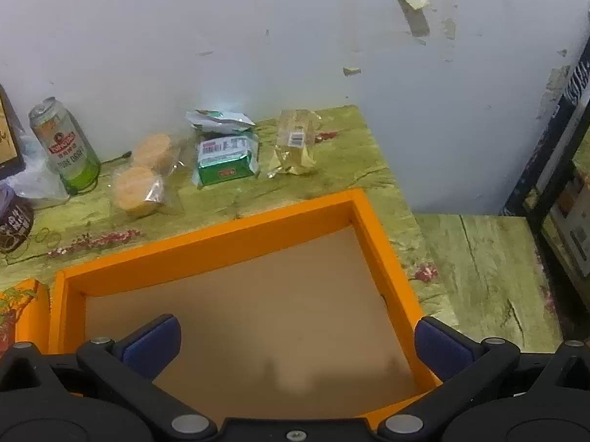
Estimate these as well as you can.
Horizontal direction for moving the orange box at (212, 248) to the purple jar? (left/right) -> left
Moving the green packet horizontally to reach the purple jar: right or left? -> left
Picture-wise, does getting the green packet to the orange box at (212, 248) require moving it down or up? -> down
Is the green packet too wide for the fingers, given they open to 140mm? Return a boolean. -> false
